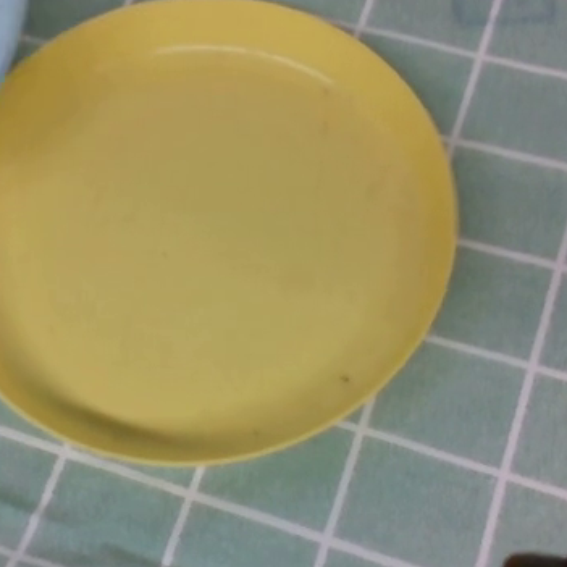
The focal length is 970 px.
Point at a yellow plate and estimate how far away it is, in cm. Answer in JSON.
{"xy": [194, 244], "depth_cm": 37.5}
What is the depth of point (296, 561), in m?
0.333
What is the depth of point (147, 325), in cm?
36.5
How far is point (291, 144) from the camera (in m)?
0.385
